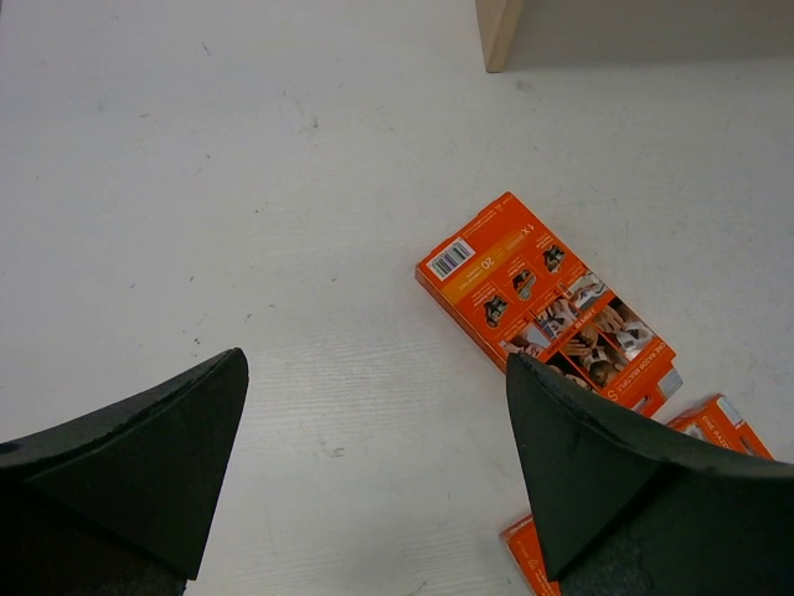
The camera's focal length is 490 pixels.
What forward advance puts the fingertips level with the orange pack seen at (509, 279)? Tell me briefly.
Approx. 0.162 meters.
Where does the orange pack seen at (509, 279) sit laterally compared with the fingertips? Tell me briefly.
Roughly 0.087 meters right for the orange pack seen at (509, 279).
